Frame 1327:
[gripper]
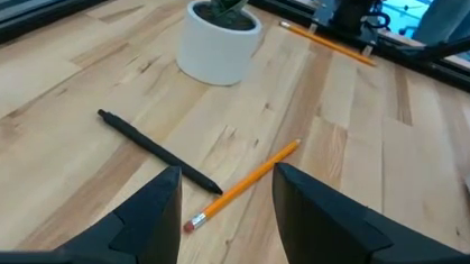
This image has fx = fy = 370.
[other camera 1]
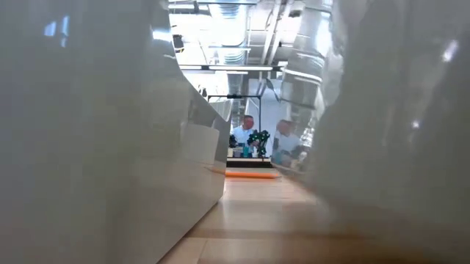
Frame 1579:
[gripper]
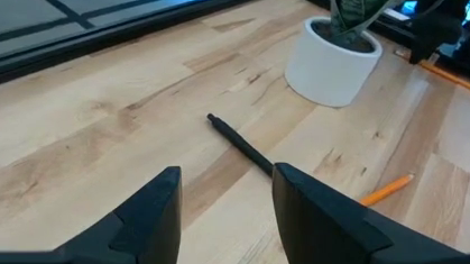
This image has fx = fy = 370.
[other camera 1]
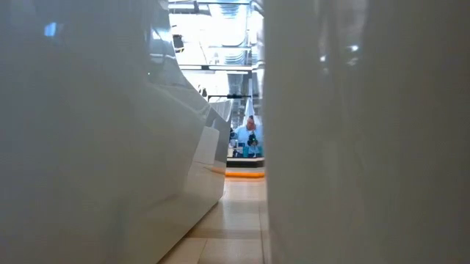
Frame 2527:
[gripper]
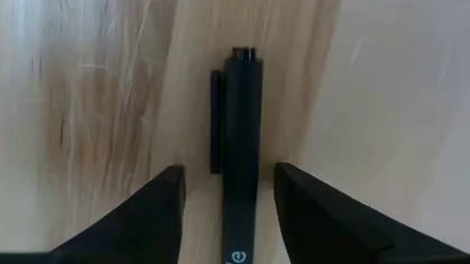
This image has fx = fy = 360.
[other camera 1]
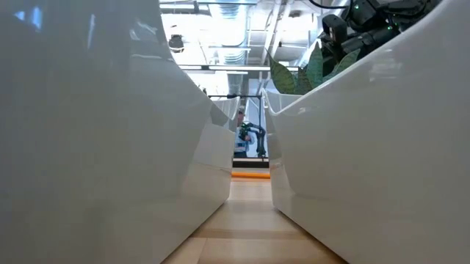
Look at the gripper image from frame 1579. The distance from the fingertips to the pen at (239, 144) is 24.5 cm.
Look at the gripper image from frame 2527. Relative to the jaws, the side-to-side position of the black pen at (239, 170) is 0.3 cm right.
